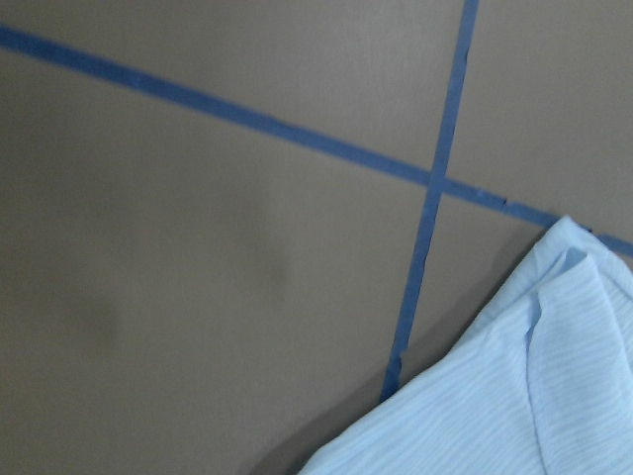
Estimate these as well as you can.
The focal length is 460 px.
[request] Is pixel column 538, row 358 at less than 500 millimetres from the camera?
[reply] Yes.
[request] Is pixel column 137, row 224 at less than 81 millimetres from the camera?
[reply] No.
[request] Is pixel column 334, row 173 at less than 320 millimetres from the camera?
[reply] Yes.
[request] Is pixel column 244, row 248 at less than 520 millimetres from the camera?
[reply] Yes.
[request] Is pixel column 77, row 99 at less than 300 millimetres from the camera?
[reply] Yes.
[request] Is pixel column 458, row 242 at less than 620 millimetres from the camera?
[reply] Yes.
